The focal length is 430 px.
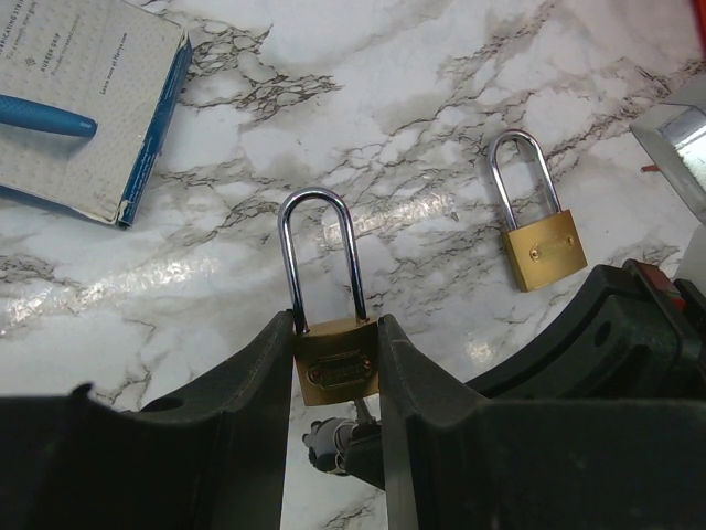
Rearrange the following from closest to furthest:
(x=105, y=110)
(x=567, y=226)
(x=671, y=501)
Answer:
(x=671, y=501) < (x=105, y=110) < (x=567, y=226)

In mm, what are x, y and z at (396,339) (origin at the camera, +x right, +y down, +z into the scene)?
(11, 19, 121)

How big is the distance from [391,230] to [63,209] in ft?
0.623

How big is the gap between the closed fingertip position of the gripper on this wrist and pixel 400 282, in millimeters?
149

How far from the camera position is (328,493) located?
0.062m

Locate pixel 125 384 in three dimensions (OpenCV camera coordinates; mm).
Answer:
(-133, 66, 247)

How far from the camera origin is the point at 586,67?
34.1 cm

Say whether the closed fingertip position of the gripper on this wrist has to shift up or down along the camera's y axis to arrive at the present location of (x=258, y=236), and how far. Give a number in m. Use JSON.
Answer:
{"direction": "up", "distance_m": 0.040}

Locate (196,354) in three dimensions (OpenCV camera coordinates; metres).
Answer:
(-0.095, 0.051, 0.257)

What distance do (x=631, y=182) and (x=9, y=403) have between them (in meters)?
0.410

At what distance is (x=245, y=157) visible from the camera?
270 mm

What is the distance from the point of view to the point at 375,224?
29.0 cm

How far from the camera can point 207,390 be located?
0.079 metres

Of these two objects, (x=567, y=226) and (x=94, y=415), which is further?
(x=567, y=226)

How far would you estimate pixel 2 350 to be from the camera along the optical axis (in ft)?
0.761

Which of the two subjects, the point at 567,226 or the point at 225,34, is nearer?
the point at 225,34

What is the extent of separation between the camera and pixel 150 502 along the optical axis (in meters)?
0.029

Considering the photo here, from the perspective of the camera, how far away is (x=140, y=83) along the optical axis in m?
0.225

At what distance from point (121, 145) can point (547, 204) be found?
0.939ft

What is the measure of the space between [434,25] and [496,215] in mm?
144

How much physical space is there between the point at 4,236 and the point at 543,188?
1.145 feet

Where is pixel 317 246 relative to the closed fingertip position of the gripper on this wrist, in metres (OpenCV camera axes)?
(-0.019, -0.034, 0.130)

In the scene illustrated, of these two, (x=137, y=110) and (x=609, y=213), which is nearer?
(x=137, y=110)

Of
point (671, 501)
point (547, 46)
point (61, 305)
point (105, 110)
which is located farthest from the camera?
point (547, 46)

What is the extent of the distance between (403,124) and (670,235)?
9.71 inches

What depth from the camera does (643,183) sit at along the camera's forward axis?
35.1 centimetres

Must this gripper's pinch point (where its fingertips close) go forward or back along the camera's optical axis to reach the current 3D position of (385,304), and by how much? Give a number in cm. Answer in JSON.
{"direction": "forward", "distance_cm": 14.0}
